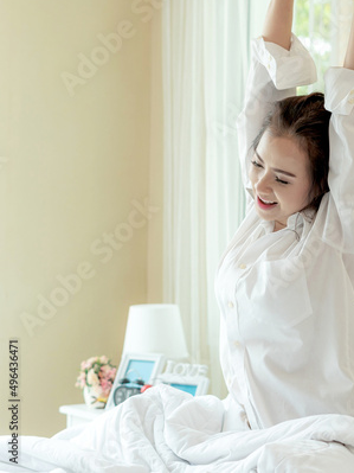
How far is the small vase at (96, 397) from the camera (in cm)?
283.0
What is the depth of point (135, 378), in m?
2.791
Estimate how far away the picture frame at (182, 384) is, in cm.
270.0
